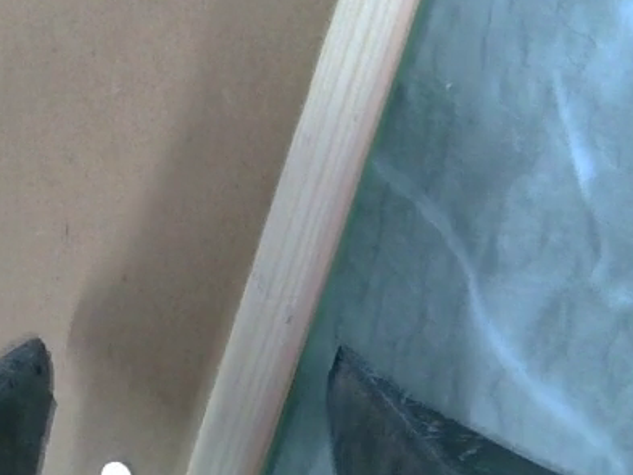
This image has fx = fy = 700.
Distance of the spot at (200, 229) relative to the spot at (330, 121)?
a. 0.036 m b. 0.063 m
a

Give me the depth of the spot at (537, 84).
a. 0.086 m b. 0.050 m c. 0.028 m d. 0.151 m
d

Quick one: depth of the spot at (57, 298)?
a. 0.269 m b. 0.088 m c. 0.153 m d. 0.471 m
c

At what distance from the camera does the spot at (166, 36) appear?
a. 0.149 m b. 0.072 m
a

